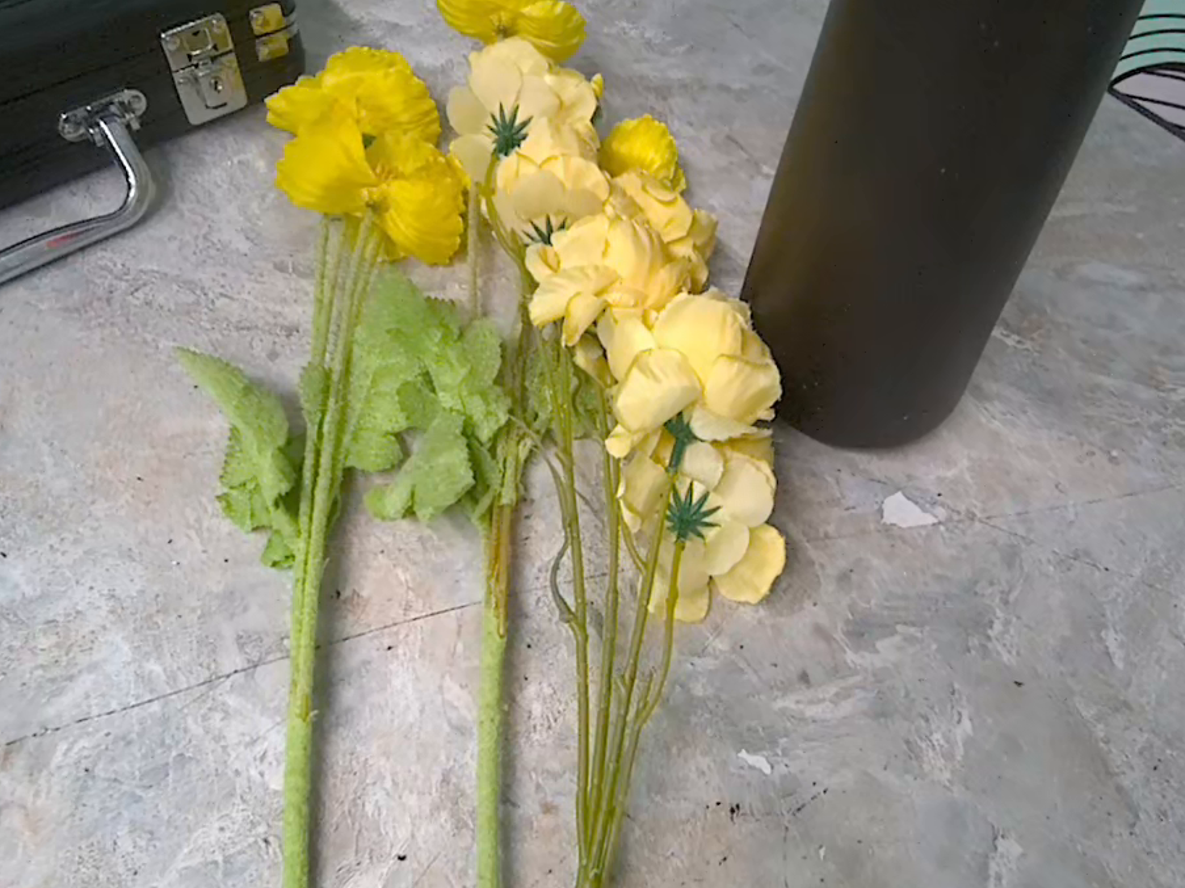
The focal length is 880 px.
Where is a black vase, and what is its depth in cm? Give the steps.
Location: (974, 125)
Endpoints: (830, 2), (1095, 111)
Size in pixels = sqrt((1095 - 830)^2 + (111 - 2)^2) = 287 px
Actual size ≈ 8.1 cm
Distance from the camera = focal length * actual size / size in pixels = 880 * 8.1 / 287 = 24.8 cm
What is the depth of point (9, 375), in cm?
33.1
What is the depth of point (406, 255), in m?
0.39
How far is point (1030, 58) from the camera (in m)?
0.23
